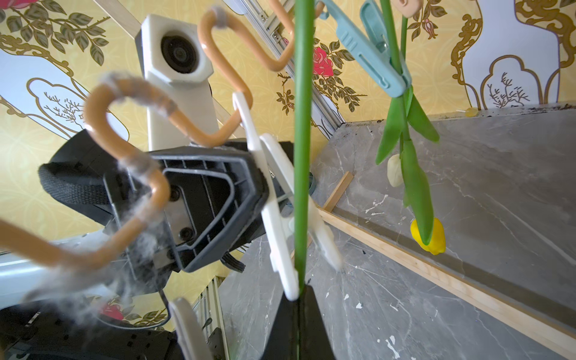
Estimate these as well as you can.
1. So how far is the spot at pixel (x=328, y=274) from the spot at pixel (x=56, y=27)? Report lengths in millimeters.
821 millimetres.
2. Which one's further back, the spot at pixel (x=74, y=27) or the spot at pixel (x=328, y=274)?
The spot at pixel (x=74, y=27).
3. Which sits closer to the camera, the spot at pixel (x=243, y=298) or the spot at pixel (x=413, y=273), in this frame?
The spot at pixel (x=413, y=273).
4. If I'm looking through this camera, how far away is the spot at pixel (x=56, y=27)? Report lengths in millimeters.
477 millimetres.
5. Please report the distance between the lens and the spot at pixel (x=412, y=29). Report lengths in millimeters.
418 millimetres.
